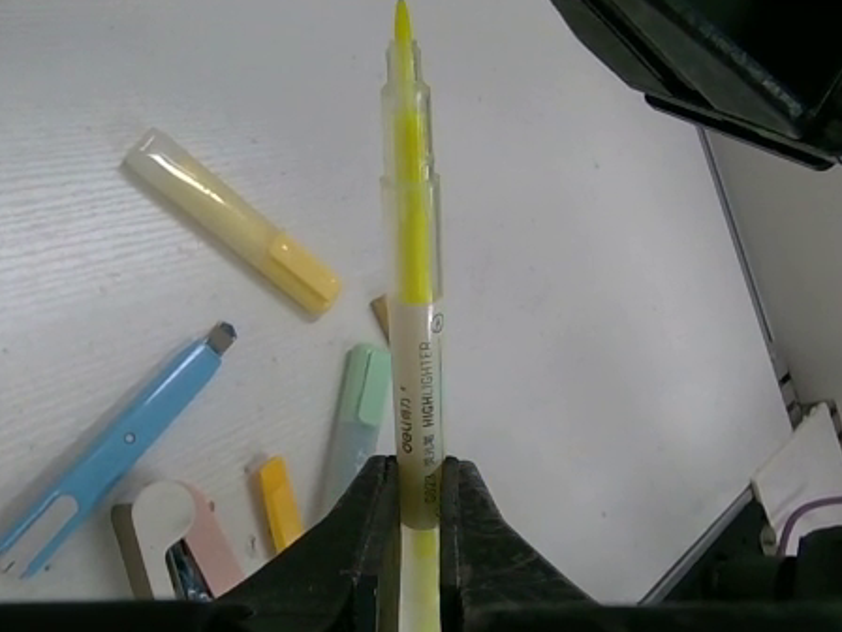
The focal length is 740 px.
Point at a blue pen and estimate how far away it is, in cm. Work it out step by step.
Pixel: (40, 533)
Opposite edges: (6, 570), (231, 325)
Size in the image = √((231 - 6)² + (570 - 325)²) = 333 px
Physical size ≈ 14.0 cm
Depth = focal length · physical size / size in the image = 740 · 14.0 / 333 = 31.1 cm
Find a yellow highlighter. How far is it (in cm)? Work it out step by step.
Pixel: (156, 157)
Opposite edges: (137, 144), (333, 299)
Size in the image = √((333 - 137)² + (299 - 144)²) = 250 px
Physical size ≈ 11.7 cm
Depth = focal length · physical size / size in the image = 740 · 11.7 / 250 = 34.6 cm
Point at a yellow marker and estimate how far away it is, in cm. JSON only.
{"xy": [277, 503], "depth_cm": 35.4}
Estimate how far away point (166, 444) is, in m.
0.330
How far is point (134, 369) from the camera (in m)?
0.325
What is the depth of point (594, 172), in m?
0.580
